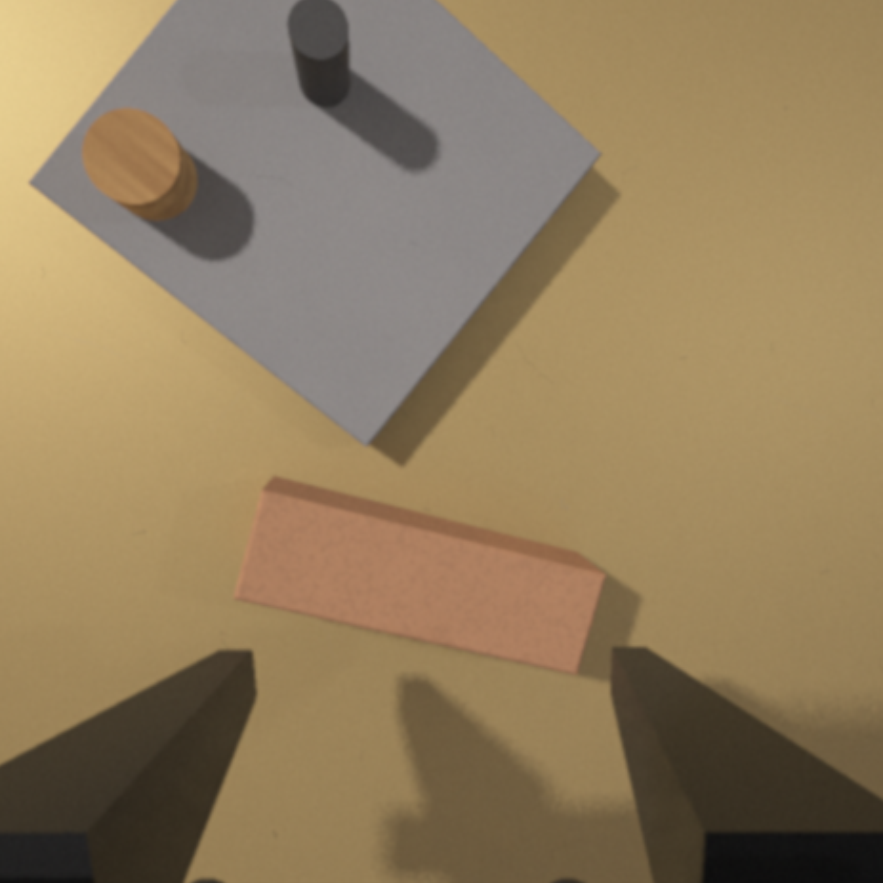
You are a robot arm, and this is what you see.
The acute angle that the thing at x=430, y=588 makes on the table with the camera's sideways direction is 15 deg.
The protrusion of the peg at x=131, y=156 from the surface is 15 mm.
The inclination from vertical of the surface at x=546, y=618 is 90 deg.
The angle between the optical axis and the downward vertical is 8 deg.
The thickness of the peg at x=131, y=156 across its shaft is 17 mm.
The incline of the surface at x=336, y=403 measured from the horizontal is 0 deg.
